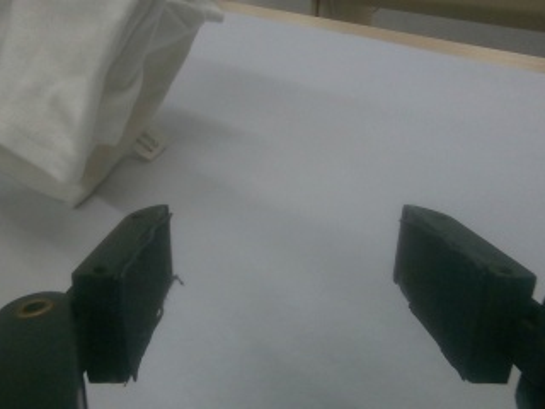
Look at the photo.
Question: How far is the point at column 264, row 358 from me, looking through this camera in meters?
Answer: 0.152m

Question: How far does the point at column 384, row 208 lie from the point of view of this shot in meters?
Answer: 0.216m

Question: Which one is more distant from the lens: the point at column 33, row 126 or the point at column 397, row 176?
Answer: the point at column 397, row 176

Question: Please report the distance between the lens and the point at column 407, row 142. (Unit: meters)
Answer: 0.265m

Question: I'd like to know the distance between the point at column 232, row 108 and the point at column 264, row 358. (Unit: meters)
Answer: 0.210m

Question: From this vantage point, how far off is the point at column 258, row 152 in meters?
Answer: 0.259m

